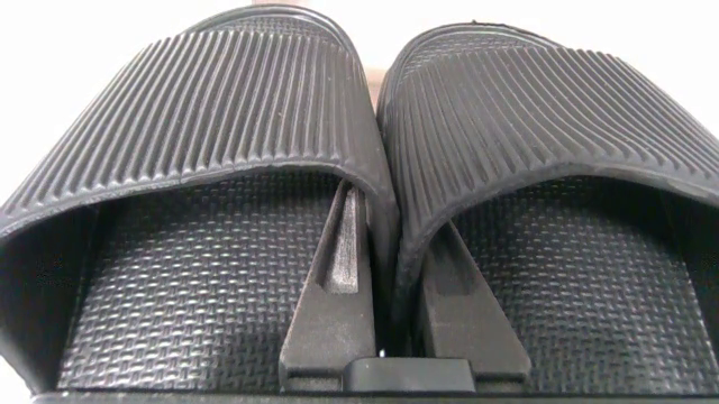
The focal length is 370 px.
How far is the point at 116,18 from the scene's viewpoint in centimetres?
26.6

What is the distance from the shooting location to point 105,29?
273 mm

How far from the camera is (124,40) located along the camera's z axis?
0.28m

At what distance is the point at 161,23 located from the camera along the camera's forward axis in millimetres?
269

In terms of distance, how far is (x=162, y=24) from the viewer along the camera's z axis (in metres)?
0.27

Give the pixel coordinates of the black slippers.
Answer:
[225, 134]

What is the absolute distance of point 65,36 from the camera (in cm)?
27.5

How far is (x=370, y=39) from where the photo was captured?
27.6 centimetres

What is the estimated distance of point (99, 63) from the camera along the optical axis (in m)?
0.30
